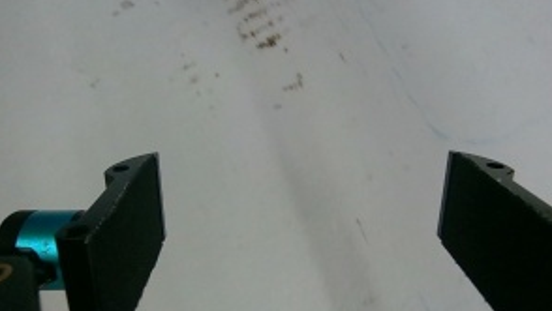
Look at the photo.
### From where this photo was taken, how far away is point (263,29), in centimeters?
26.7

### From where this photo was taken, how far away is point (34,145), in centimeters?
26.4

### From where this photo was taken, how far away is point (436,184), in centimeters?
24.3

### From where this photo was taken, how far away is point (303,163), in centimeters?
25.0

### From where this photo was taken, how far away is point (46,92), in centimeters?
27.0

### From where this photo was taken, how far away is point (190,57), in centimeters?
26.7

